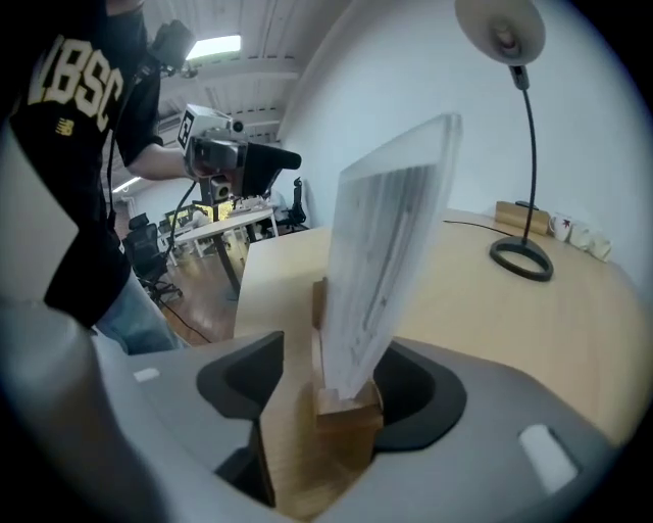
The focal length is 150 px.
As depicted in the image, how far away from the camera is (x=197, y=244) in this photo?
2985 mm

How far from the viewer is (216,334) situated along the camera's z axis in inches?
40.79

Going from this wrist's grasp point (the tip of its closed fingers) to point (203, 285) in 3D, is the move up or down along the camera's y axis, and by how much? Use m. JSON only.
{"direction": "down", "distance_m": 0.291}

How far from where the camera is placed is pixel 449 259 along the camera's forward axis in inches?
9.47

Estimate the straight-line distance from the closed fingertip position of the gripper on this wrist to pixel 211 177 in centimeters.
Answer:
25.6

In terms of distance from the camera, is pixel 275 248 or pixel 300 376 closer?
pixel 300 376

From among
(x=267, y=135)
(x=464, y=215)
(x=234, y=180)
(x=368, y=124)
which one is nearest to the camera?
(x=234, y=180)

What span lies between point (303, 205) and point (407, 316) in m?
3.452

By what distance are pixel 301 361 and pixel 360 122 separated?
63.52 inches

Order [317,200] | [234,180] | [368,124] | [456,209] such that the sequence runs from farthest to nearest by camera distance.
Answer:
[317,200]
[368,124]
[456,209]
[234,180]

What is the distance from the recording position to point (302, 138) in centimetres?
228.0

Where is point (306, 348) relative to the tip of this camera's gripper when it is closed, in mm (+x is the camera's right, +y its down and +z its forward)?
(-15, 34, 33)

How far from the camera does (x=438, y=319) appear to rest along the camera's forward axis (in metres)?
0.140

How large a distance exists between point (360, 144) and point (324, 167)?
2.813 feet

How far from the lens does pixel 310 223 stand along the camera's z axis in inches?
131.82

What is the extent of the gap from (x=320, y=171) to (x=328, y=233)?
79.84 inches

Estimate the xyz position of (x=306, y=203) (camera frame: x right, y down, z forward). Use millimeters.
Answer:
(-481, -1236, 3212)

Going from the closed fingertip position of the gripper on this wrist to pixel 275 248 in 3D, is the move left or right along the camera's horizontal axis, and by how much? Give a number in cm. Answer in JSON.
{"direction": "left", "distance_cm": 13.9}

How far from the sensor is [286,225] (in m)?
3.047

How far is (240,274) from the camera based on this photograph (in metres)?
2.078

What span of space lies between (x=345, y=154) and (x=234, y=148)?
167.4cm

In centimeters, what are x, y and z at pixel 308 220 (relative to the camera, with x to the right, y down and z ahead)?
(-44.7, -90.4, 334.7)

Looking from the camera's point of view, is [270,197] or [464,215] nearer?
[464,215]

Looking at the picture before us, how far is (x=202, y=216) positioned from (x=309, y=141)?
2.817 m

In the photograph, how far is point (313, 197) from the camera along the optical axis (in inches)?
105.68

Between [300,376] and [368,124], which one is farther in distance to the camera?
[368,124]

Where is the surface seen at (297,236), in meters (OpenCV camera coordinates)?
(-0.101, -0.078, 0.487)
